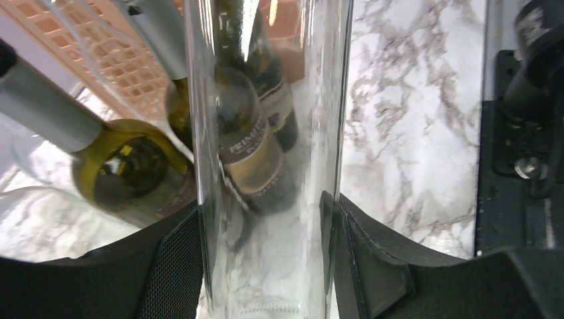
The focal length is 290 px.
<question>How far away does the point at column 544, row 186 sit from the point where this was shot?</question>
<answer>31.0 cm</answer>
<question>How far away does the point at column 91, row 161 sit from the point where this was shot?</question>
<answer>17.9 cm</answer>
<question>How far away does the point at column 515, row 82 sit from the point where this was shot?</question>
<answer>33.1 cm</answer>
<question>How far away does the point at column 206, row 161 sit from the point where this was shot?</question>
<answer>10.4 cm</answer>
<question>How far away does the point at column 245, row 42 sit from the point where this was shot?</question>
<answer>9.5 cm</answer>
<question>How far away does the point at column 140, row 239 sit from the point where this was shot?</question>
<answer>8.7 cm</answer>
